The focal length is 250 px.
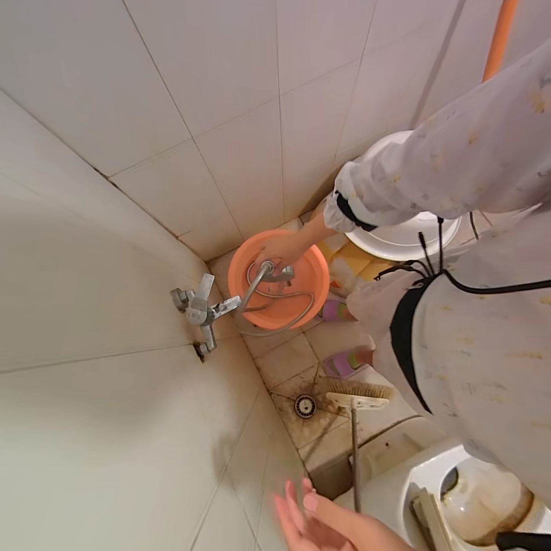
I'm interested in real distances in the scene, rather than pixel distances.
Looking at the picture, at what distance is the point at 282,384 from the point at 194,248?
753 millimetres

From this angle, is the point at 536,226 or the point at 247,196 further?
the point at 247,196

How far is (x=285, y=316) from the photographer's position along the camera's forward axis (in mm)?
938

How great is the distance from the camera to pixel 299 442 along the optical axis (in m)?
1.123

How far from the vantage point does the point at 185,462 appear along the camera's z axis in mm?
362

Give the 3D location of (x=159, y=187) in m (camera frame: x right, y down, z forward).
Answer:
(-0.340, -0.257, 0.722)

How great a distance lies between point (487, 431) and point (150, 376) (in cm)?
45.7

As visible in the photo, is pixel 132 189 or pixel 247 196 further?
pixel 247 196

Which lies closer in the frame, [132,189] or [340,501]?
[132,189]

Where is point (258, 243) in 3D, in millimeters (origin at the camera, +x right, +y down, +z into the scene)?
(-61, -116, 905)

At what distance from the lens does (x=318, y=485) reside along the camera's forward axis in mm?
1069

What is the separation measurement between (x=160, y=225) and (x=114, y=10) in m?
0.565

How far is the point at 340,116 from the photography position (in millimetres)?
831

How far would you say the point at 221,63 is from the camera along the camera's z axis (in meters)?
0.509

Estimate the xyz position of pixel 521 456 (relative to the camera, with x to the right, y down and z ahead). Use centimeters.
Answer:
(22.9, 16.8, 22.9)

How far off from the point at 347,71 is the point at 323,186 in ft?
1.707

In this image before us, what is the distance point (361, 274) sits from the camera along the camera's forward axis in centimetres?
103.4

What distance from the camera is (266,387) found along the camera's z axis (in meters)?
1.177

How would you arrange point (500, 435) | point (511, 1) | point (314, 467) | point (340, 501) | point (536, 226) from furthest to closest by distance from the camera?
1. point (314, 467)
2. point (340, 501)
3. point (511, 1)
4. point (500, 435)
5. point (536, 226)

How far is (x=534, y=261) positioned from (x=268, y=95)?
2.114ft

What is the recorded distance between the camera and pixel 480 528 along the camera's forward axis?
79.1cm

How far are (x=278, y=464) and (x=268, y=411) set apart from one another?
200mm

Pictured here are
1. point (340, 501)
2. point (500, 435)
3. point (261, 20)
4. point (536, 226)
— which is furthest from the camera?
point (340, 501)
